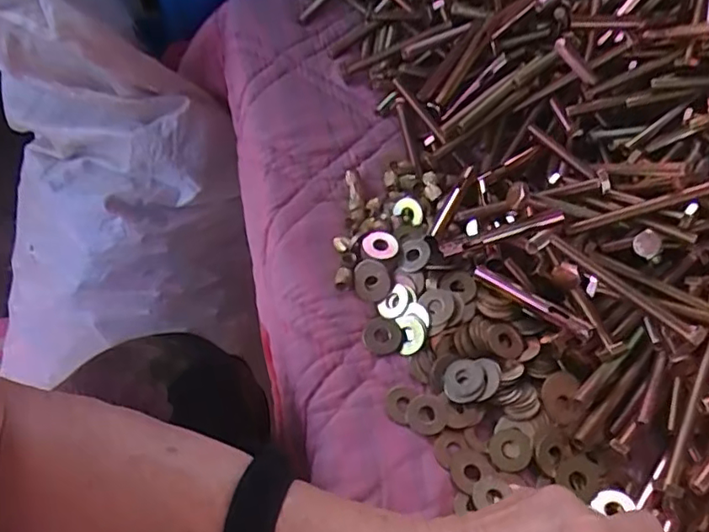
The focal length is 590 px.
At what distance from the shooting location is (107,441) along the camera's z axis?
0.26 metres

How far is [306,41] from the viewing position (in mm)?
547

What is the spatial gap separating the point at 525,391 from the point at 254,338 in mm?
478

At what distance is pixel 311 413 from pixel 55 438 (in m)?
0.14

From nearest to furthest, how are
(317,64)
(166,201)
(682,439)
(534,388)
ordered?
1. (682,439)
2. (534,388)
3. (317,64)
4. (166,201)

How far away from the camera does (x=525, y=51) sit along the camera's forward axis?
0.50 metres

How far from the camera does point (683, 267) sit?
39.1cm

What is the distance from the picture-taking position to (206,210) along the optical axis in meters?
0.67

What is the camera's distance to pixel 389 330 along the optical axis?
38.6cm

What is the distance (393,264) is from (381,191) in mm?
74

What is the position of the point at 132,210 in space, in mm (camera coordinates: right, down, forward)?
(-239, -59, 651)

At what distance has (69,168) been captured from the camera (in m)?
0.67

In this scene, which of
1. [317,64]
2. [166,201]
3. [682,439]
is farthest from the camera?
[166,201]

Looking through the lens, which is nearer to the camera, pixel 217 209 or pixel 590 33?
pixel 590 33

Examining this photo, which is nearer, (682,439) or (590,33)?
(682,439)

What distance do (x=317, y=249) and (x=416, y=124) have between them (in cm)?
16.3

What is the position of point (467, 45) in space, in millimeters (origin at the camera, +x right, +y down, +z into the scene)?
(92, -180, 485)

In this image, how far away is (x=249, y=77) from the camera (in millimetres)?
517

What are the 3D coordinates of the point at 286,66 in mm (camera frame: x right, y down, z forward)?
(-59, -173, 524)

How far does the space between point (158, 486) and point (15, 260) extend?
22.45 inches

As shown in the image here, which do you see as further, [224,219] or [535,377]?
[224,219]

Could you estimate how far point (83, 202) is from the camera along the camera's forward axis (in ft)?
2.12

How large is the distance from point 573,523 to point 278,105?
371 millimetres
